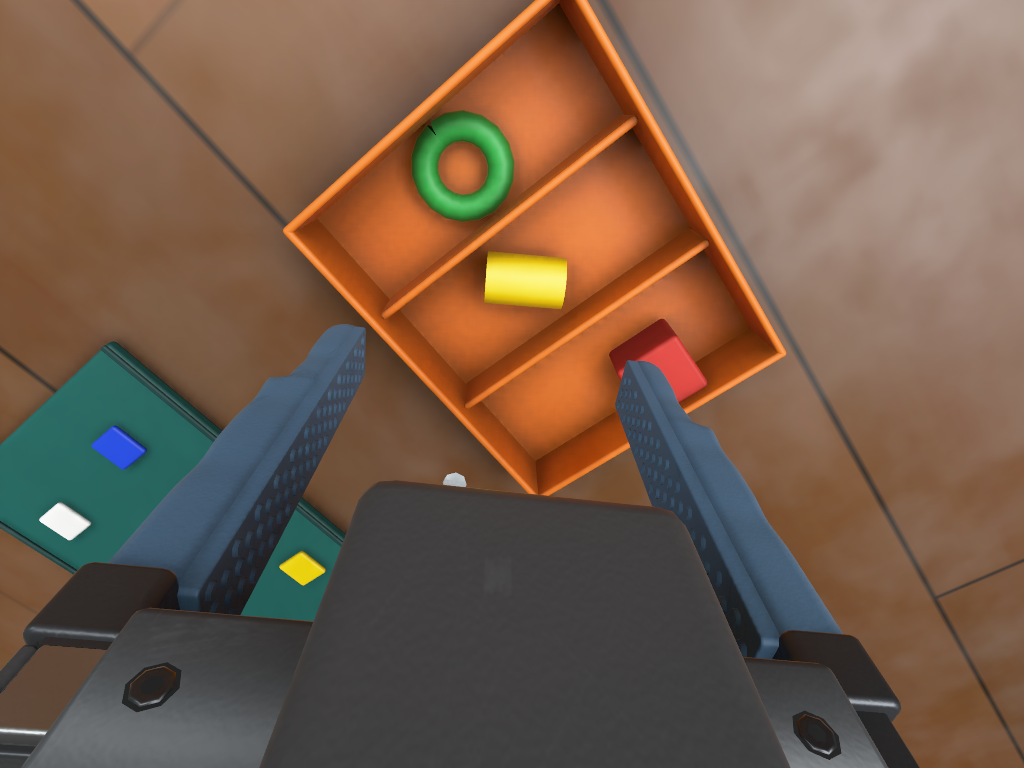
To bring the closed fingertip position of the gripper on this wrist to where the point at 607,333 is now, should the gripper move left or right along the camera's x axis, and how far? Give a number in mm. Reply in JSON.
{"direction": "right", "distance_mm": 46}

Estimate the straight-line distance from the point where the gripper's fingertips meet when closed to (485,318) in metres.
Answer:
0.06

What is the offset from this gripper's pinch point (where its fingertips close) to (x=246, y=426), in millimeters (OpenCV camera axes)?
(-48, 14, -61)

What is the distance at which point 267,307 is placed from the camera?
22.6 cm

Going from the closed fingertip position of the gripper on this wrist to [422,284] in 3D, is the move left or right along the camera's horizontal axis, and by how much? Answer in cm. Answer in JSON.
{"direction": "left", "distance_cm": 2.8}

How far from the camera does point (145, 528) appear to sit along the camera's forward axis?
0.266 ft

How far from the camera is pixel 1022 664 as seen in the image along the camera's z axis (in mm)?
340

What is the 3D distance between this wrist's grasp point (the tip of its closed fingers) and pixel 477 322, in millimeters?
63

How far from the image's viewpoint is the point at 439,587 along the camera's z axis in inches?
1.55

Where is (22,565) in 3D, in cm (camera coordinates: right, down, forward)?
(-26.8, 9.9, 29.2)

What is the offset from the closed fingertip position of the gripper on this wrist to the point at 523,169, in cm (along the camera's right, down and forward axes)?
(1.0, -7.5, 3.1)

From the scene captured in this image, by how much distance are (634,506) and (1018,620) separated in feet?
1.37

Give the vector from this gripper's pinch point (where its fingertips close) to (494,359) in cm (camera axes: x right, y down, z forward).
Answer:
(-0.2, -0.6, 6.6)

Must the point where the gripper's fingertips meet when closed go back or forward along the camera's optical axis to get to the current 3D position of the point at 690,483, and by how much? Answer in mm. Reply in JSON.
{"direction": "back", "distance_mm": 56}

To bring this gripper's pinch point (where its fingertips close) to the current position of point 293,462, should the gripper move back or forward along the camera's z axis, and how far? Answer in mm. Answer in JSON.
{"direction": "back", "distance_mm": 62}

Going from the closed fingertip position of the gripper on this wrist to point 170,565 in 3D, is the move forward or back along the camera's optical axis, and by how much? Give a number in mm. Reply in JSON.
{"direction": "back", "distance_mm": 93}

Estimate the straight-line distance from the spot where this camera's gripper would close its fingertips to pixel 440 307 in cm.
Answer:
6.6

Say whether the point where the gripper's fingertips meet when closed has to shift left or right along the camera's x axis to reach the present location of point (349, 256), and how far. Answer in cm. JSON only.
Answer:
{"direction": "left", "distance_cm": 5.9}

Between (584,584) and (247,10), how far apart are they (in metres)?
0.22
